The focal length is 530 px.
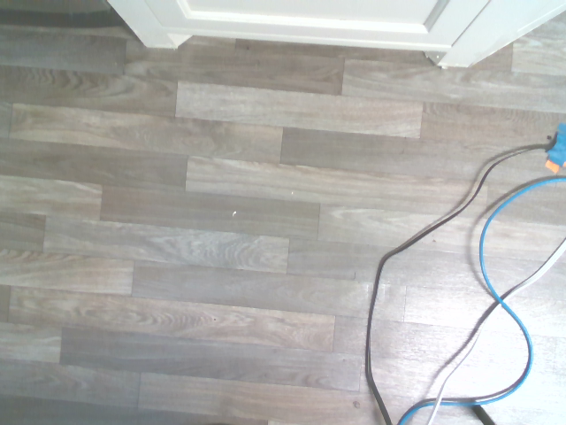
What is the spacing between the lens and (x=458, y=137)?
0.992 meters

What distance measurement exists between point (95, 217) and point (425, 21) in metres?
0.676

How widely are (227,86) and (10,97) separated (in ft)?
1.334

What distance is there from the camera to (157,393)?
1011 mm

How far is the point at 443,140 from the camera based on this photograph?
3.256 ft

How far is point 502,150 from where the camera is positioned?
3.250 ft

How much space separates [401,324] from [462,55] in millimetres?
497

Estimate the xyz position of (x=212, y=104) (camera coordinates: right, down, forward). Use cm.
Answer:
(-13.4, -19.5, 100.2)

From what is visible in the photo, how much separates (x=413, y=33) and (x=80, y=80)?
1.988ft

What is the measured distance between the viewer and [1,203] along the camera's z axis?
101.4 centimetres

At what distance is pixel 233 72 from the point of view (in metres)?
1.000

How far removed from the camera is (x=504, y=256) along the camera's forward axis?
99.3cm

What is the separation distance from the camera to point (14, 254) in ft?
3.330

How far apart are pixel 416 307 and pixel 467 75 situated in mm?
436

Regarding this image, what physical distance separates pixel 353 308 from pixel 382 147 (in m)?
0.305

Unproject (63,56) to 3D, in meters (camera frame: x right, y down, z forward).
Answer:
(-0.411, -0.284, 1.006)

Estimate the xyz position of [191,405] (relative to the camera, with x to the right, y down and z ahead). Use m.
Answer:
(-0.174, 0.369, 1.010)

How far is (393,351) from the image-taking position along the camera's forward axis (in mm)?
1000
